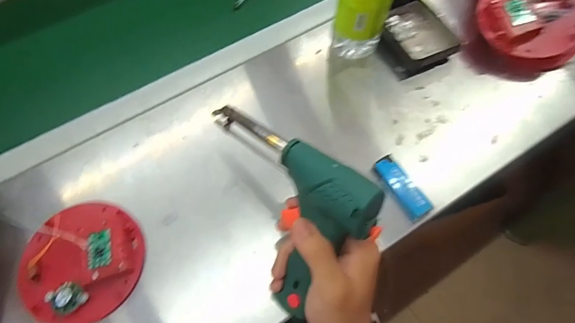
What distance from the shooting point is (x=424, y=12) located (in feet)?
1.661

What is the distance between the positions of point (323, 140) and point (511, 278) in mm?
945

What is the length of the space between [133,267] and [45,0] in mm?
549

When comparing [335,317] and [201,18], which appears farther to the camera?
[201,18]

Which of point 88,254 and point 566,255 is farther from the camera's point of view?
point 566,255

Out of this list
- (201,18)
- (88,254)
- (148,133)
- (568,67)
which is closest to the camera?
(88,254)

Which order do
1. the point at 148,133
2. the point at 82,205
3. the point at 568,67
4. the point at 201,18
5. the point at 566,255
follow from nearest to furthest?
the point at 82,205 < the point at 148,133 < the point at 568,67 < the point at 201,18 < the point at 566,255

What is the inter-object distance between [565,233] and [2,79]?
57.64 inches

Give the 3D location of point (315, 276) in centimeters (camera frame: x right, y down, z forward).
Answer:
(2.1, 8.9, 27.8)

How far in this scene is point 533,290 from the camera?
1.133m

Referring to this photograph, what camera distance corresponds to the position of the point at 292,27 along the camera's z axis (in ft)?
1.627

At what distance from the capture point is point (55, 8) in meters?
0.628

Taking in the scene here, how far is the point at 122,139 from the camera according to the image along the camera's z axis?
0.416 meters

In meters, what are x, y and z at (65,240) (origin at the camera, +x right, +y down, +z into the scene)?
(-0.221, 0.079, 0.341)

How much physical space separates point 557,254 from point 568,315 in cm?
17.4

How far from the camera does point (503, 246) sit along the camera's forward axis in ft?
3.823

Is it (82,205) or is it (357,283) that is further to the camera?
(82,205)

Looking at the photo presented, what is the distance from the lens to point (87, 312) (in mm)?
330

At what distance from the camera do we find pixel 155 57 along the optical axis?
2.630 ft

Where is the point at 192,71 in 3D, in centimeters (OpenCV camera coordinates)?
(-13.2, -12.5, 48.3)

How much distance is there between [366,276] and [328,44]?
33.5 cm

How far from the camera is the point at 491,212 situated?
1.126 meters

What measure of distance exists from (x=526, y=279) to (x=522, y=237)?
12.5 cm
